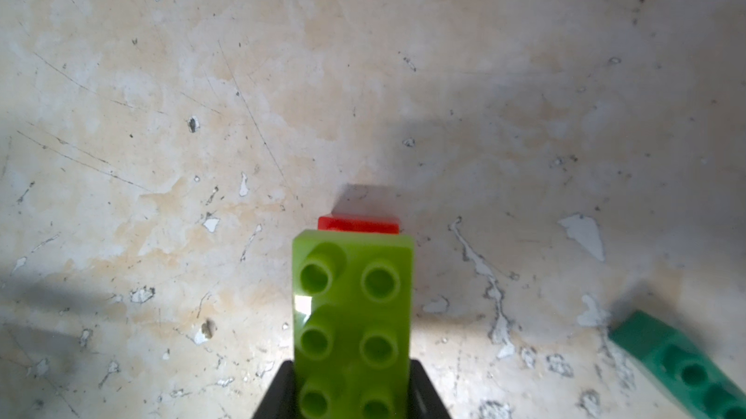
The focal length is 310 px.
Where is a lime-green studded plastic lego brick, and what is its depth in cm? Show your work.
Pixel: (677, 364)
Edges: (669, 392), (704, 355)
Size in pixels = √((704 - 669)² + (392 - 355)²) = 51 px
Physical size ≈ 1.5 cm
Depth = focal length × physical size / size in pixels = 310 × 1.5 / 51 = 9.1 cm
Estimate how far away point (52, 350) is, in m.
0.17
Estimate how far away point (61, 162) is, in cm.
16.8
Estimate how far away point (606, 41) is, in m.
0.12
